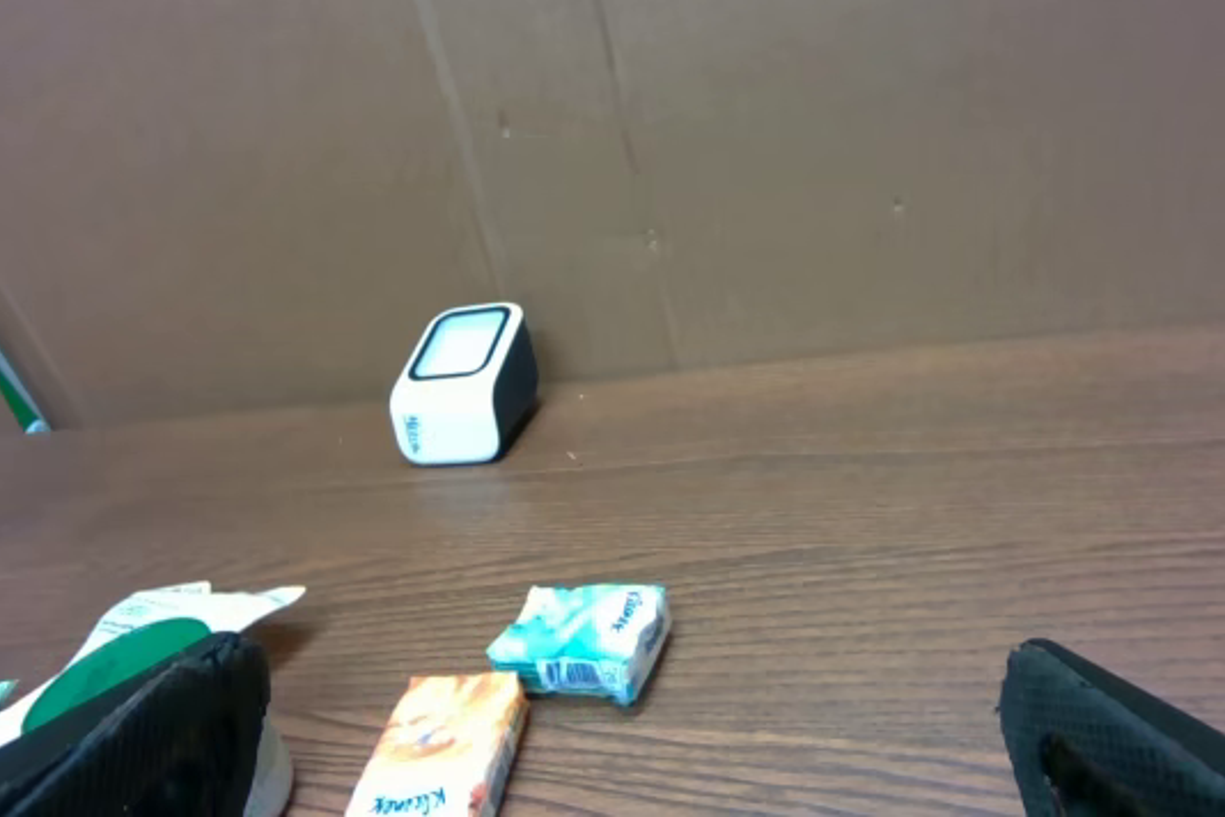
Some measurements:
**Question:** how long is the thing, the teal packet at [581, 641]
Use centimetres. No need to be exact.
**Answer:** Roughly 8 cm.

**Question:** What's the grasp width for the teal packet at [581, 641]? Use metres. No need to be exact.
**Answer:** Around 0.05 m, I'd say.

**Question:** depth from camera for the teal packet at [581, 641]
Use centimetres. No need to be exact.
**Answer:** That's 32 cm.

